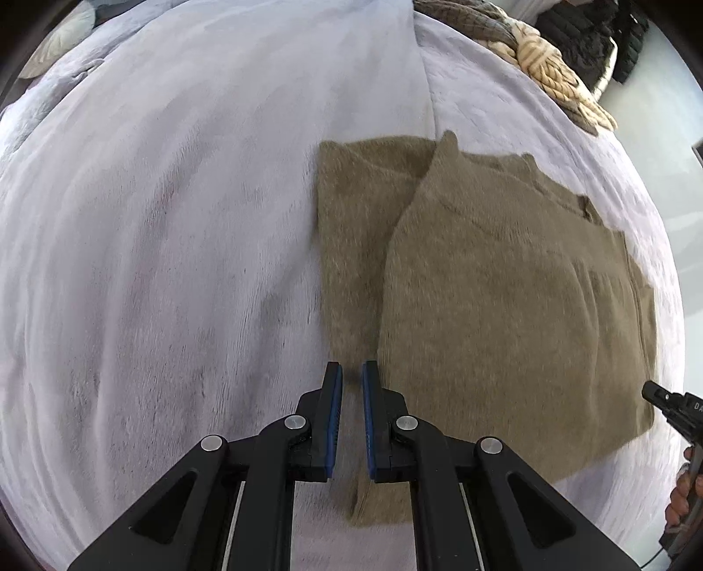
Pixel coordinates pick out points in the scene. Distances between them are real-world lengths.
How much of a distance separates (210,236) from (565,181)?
37.5 cm

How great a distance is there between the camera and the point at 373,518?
12.1cm

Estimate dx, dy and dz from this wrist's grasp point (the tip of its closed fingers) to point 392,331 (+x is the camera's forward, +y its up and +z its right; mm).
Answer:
(12, 17, 20)

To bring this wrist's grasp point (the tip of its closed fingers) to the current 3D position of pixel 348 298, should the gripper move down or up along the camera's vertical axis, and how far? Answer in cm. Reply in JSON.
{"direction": "up", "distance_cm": 3.5}

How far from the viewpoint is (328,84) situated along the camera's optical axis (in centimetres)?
18.6

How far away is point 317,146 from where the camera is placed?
168mm

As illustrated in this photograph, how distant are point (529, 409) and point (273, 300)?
17.9 cm

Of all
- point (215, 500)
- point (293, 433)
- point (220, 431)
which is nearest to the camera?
point (215, 500)

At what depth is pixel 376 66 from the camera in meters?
0.208

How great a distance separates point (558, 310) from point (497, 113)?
25.0cm

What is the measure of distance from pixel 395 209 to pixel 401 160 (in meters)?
0.048

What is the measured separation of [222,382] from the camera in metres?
0.124

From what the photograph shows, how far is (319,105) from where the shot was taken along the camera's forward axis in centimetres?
17.8

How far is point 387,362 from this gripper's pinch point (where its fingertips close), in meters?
0.018

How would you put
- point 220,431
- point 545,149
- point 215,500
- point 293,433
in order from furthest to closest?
point 545,149 → point 220,431 → point 293,433 → point 215,500

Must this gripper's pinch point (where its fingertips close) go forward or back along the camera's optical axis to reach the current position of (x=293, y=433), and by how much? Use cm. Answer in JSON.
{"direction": "back", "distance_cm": 6.0}

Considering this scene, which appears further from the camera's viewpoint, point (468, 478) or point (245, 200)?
point (245, 200)

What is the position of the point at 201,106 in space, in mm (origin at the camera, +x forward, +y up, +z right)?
(152, 156, -126)

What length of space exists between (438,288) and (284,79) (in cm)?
22.0

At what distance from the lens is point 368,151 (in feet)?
0.573

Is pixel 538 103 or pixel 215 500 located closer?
pixel 215 500

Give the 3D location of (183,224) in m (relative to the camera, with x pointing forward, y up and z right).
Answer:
(0.134, 0.044, -0.103)

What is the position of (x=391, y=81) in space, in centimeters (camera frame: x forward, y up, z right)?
(20.8, 21.9, 3.7)

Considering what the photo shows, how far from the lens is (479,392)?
14.2cm

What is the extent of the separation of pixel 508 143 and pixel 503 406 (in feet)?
0.876

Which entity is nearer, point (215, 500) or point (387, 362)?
point (215, 500)

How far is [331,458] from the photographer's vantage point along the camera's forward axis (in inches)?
2.66
